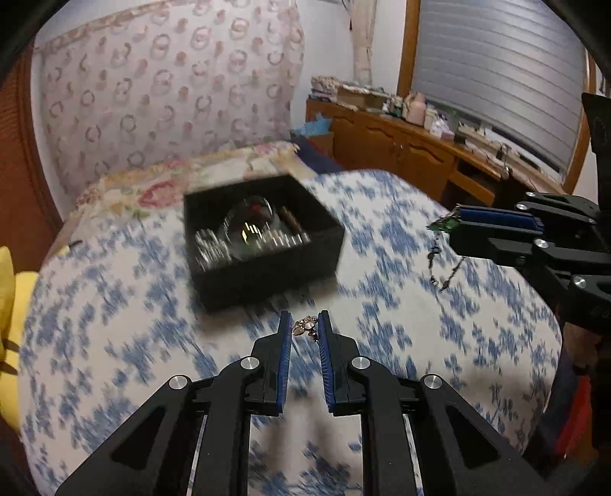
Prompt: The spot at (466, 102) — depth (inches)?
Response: Looks like 42.4 inches.

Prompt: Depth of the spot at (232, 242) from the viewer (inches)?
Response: The camera is 9.9 inches from the spot at (232, 242).

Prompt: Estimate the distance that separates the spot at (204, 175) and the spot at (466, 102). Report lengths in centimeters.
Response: It's about 177.7 centimeters.

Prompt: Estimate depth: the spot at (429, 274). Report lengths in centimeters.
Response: I'd estimate 24.0 centimeters.

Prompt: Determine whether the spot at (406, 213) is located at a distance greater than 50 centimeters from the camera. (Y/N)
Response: N

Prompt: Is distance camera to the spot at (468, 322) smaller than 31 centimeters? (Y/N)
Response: Y

